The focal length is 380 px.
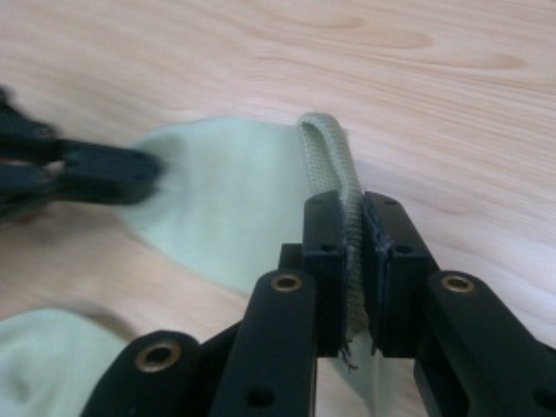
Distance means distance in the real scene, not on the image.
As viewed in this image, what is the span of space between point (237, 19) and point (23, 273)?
0.18 m

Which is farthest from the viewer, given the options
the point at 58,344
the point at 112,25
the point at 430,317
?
the point at 112,25

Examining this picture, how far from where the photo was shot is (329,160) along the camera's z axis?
0.14m

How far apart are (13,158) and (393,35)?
0.20m

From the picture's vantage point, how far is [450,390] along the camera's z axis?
6.2cm

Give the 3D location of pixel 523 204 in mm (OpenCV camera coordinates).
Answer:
(109, -2, 157)

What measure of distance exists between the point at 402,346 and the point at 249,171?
0.12 metres

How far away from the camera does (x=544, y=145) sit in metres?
0.17

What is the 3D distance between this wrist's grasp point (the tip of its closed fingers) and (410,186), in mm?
76

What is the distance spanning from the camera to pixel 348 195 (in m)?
0.12

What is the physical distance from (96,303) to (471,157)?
187 millimetres

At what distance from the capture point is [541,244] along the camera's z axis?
149 millimetres

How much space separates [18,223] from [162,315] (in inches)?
3.92

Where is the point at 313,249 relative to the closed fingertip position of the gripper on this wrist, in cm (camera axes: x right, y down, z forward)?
(-1.1, 0.2, -3.2)

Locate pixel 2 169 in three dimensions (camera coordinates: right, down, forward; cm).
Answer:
(-10.2, -1.5, 15.0)

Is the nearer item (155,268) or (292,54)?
(155,268)

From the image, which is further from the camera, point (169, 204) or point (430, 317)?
point (169, 204)

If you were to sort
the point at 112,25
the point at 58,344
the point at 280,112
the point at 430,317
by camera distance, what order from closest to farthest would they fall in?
1. the point at 430,317
2. the point at 58,344
3. the point at 280,112
4. the point at 112,25

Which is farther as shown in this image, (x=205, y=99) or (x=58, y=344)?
(x=205, y=99)

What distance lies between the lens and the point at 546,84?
7.02 inches

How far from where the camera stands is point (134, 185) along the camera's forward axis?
18.0cm

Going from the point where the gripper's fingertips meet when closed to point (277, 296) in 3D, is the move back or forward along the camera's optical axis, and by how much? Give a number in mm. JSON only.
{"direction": "back", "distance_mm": 41}

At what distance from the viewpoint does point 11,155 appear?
0.17 metres

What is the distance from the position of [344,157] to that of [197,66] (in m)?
0.14

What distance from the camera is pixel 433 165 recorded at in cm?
17.3

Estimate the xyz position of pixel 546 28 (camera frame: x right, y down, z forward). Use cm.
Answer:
(14.6, -9.8, 19.2)

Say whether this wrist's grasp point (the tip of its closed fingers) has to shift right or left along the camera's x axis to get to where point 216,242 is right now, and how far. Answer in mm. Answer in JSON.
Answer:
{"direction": "left", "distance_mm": 47}
